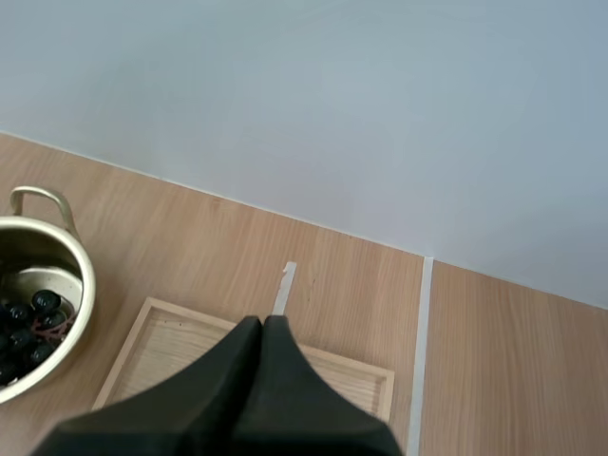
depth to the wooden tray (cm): 37
